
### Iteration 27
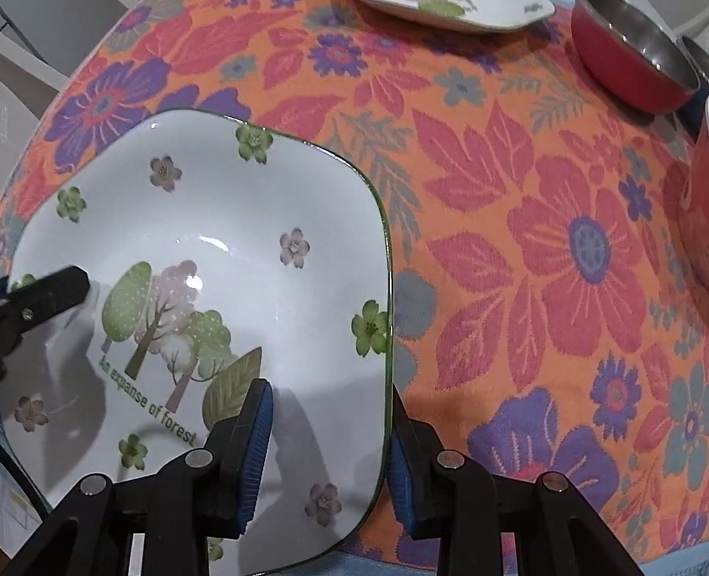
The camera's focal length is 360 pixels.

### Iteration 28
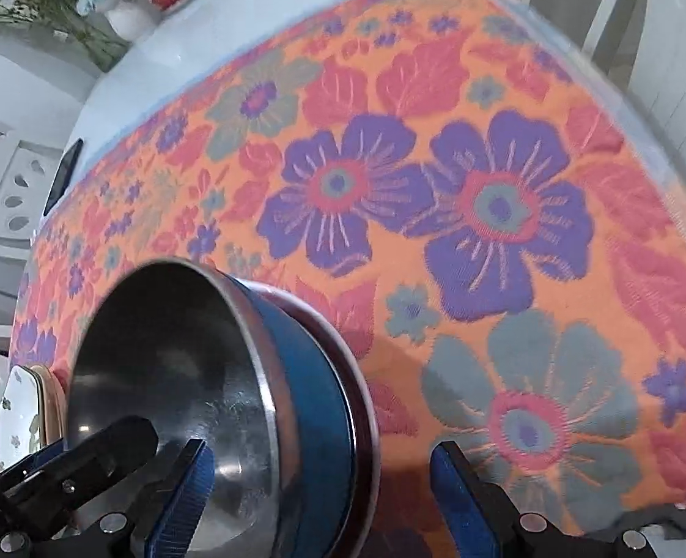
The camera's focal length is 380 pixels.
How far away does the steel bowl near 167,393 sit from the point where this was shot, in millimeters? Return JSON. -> {"value_mm": 146}
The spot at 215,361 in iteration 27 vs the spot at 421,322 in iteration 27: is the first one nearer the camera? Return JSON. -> {"value": true}
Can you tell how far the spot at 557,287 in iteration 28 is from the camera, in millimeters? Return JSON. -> {"value_mm": 151}
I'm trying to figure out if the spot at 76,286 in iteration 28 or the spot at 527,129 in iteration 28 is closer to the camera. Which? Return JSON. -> {"value": "spot at 527,129 in iteration 28"}
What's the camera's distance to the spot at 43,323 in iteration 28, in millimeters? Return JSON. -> {"value_mm": 373}
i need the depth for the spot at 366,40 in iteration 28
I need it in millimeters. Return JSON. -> {"value_mm": 276}
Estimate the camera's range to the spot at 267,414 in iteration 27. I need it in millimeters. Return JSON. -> {"value_mm": 109}
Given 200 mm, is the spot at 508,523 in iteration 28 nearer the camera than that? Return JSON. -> {"value": true}
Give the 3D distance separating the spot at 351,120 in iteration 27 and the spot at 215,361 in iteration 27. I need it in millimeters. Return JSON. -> {"value_mm": 145}
